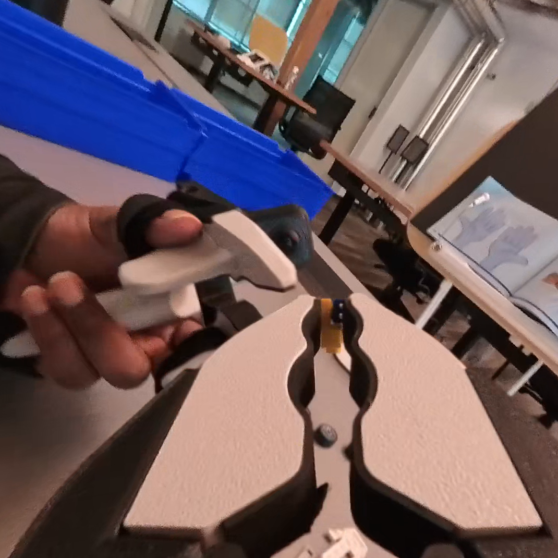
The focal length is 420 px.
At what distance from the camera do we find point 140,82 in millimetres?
827

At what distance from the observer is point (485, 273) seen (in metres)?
0.452

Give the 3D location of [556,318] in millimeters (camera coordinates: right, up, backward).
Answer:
(278, -41, -384)

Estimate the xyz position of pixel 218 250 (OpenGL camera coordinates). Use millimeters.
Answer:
(-24, 10, -183)

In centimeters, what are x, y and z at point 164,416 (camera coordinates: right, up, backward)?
(-2.2, -2.8, -8.4)

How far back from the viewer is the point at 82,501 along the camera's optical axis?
2.68 inches

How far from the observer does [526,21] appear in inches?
188.03

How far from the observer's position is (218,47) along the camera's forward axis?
3561 millimetres

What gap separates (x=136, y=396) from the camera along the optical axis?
313mm

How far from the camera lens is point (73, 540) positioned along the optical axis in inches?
2.45

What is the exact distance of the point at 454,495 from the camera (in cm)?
6.1

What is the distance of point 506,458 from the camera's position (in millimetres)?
67
